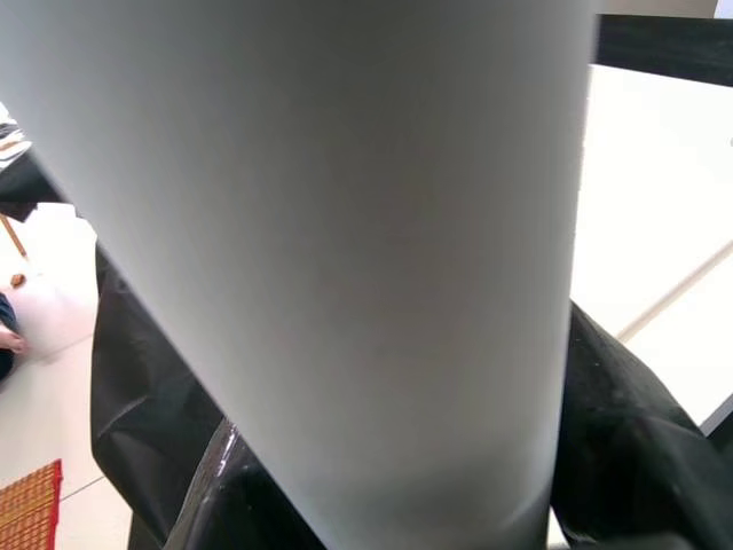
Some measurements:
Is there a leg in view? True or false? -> True
